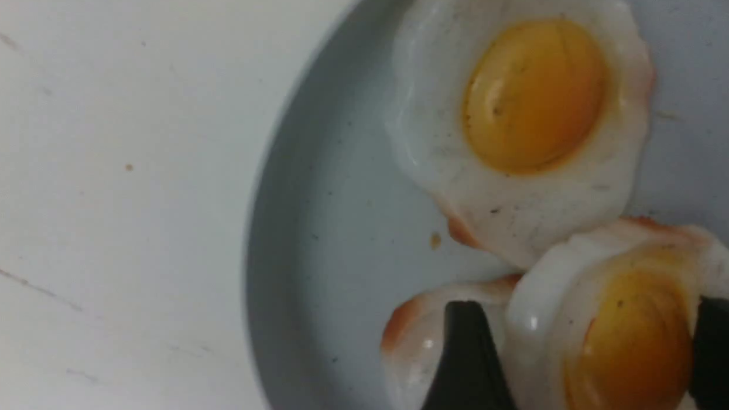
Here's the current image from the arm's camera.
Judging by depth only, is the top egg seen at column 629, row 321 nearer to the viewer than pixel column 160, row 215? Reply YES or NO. YES
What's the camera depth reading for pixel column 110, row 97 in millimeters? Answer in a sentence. Pixel column 110, row 97 sits 126 mm from the camera.
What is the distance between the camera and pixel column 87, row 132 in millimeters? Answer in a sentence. The depth at pixel column 87, row 132 is 126 mm.
